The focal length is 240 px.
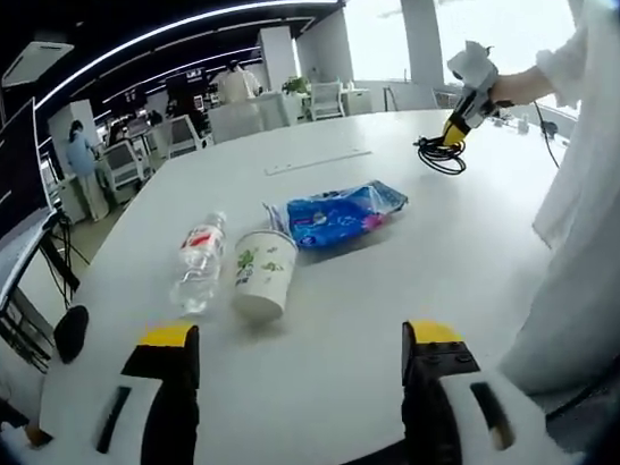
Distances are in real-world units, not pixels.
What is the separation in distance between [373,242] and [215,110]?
123.4 centimetres

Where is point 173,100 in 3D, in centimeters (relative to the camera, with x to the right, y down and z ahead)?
(-182.2, -175.3, 246.3)

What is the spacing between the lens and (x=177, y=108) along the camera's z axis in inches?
90.70

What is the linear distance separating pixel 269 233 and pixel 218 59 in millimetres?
6441

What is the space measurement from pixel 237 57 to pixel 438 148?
20.799 feet

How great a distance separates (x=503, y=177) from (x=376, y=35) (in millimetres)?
3986

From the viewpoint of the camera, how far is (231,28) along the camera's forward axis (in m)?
3.649

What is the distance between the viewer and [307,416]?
0.430 feet

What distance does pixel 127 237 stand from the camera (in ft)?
1.237

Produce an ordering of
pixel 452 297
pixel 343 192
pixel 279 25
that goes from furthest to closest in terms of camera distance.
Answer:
pixel 279 25 > pixel 343 192 > pixel 452 297

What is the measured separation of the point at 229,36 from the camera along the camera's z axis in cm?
402.9

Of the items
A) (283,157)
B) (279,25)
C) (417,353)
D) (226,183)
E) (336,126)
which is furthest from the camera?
(279,25)

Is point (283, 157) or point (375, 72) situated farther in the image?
point (375, 72)

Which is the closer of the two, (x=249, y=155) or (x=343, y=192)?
(x=343, y=192)

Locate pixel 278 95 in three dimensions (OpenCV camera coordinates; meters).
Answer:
(-0.173, -0.778, 1.202)

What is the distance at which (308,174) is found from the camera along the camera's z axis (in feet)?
1.569

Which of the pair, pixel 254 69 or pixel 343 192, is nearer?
pixel 343 192

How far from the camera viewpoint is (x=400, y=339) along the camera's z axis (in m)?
0.172

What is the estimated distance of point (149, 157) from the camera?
2732 millimetres

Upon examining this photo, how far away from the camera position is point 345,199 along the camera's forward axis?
312 mm

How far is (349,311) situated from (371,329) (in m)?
0.028

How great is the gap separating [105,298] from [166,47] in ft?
19.055

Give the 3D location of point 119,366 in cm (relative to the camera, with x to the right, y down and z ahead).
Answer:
(-19.2, 14.2, 15.7)
